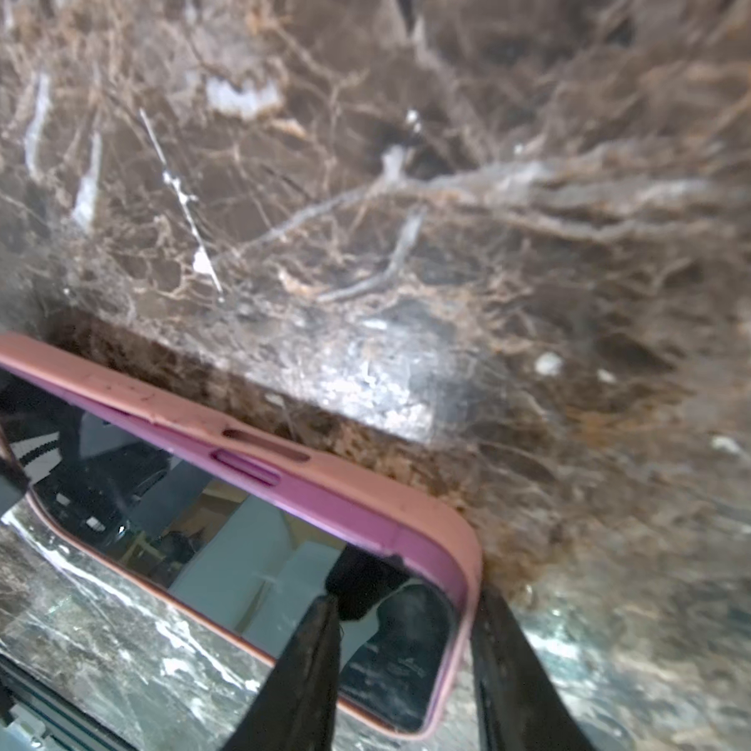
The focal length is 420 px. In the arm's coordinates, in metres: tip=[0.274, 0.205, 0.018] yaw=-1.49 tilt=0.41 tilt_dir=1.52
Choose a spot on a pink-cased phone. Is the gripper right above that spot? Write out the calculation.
Pink-cased phone: pixel (383, 517)
Spot straight below the gripper: (402, 613)
Offset right in the picture ≈ -0.003 m
Offset up in the picture ≈ 0.024 m
Picture right, in the arm's axes = (cos(yaw), sin(yaw)) = (cos(-1.49), sin(-1.49)) = (0.081, -0.997)
Picture up, in the arm's axes = (-sin(yaw), cos(yaw)) = (0.997, 0.081)
Move = offset right × picture right + offset up × picture up = -0.003 × (0.081, -0.997) + 0.024 × (0.997, 0.081) = (0.024, 0.005) m
Target = tip + move = (0.274, 0.205) + (0.024, 0.005) = (0.298, 0.210) m
Length of the move = √(0.024² + 0.005²) = 0.025 m
Lined up (within 0.02 m)? 0.025 ≥ 0.02, so no
